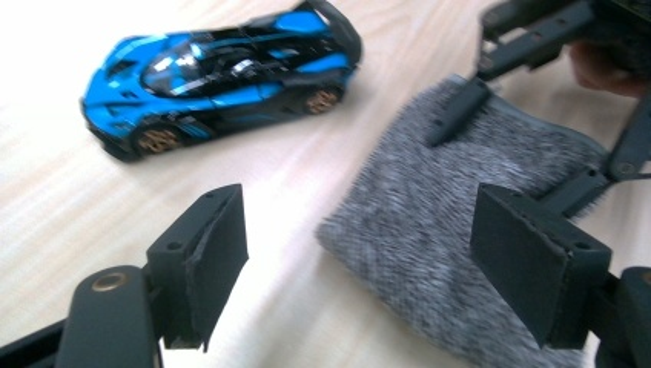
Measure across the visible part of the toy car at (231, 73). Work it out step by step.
Actual size ≈ 15.1 cm
Edges: (84, 110), (359, 41)
Size in the image = sqrt((359 - 84)^2 + (110 - 41)^2) = 284 px
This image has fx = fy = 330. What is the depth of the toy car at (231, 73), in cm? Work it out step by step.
Distance from the camera = focal length * actual size / size in the image = 330 * 15.1 / 284 = 17.5 cm
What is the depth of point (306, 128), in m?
0.197
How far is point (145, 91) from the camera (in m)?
0.168
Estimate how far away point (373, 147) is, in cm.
19.5
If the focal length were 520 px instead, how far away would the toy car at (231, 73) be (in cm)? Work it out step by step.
Distance from the camera = focal length * actual size / size in the image = 520 * 15.1 / 284 = 27.6 cm
